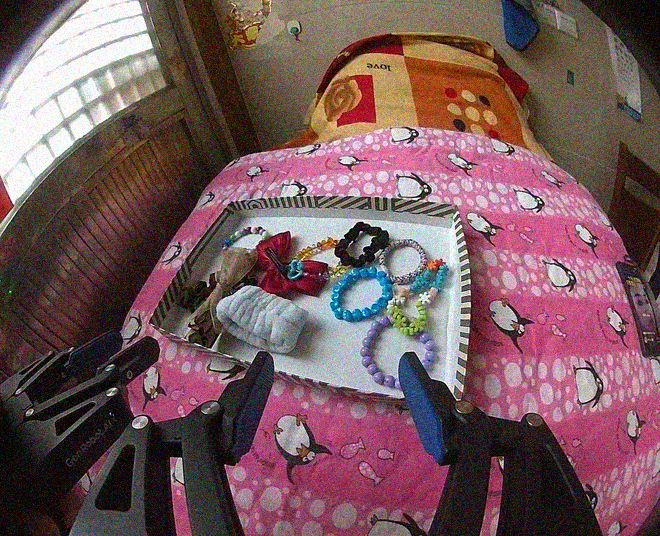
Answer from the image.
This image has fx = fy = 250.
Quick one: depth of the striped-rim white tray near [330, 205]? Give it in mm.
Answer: About 321 mm.
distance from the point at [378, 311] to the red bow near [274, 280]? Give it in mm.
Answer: My estimate is 118 mm.
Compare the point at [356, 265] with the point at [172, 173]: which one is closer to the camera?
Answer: The point at [356, 265].
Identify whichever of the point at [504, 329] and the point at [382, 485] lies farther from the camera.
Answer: The point at [504, 329] is more distant.
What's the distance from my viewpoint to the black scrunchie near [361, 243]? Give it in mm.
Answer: The depth is 300 mm.
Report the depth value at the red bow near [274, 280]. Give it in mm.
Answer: Somewhere near 275 mm.
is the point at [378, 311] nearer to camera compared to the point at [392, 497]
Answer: no
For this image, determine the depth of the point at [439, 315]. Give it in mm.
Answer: The depth is 228 mm.
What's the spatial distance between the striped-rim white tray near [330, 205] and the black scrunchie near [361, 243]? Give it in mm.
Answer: approx 71 mm
